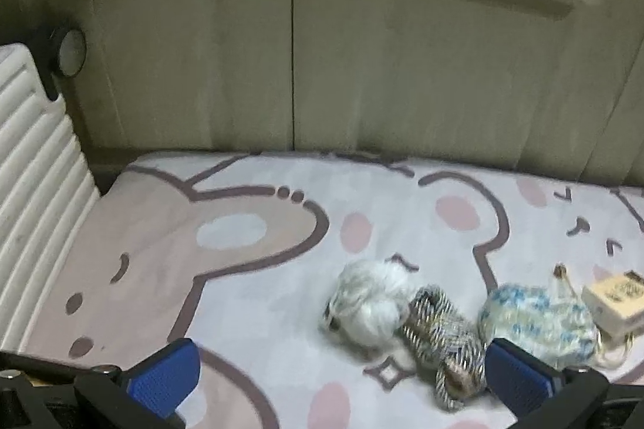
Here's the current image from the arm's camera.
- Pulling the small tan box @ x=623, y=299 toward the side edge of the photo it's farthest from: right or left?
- left
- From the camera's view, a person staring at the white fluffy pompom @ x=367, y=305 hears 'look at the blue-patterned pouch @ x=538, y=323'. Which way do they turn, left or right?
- right
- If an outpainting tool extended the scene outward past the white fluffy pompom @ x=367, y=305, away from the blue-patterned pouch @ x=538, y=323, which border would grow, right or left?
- left
